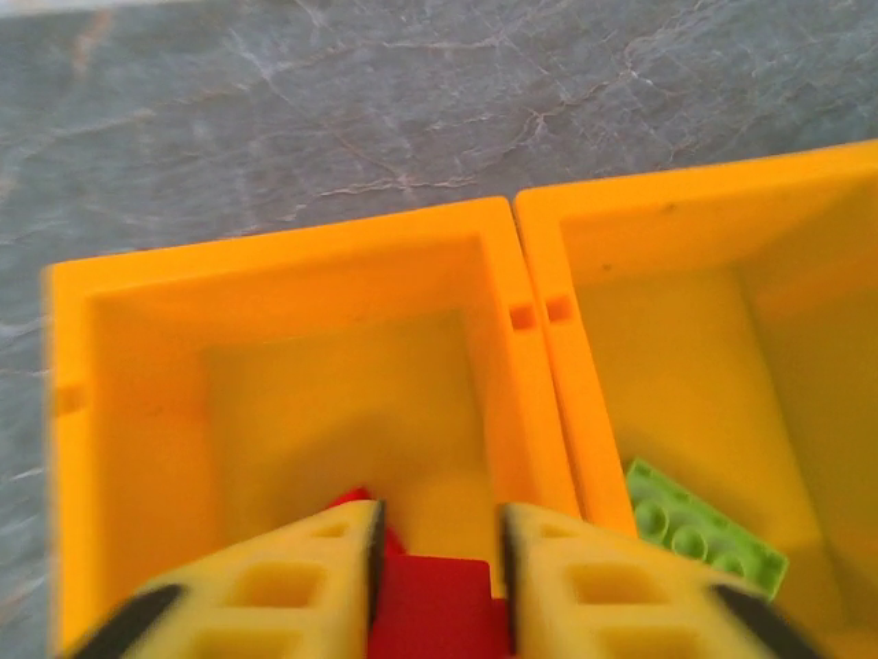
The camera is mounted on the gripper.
Is the lime green brick @ <675, 521> found to the left or right of the orange bin @ <242, 380> in this wrist-cam image? Answer in JSON.
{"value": "right"}

The lime green brick @ <675, 521> doesn't move. Which direction in the frame, up or down, does the orange bin @ <242, 380> have to travel to reach it? Answer in JSON.
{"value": "down"}

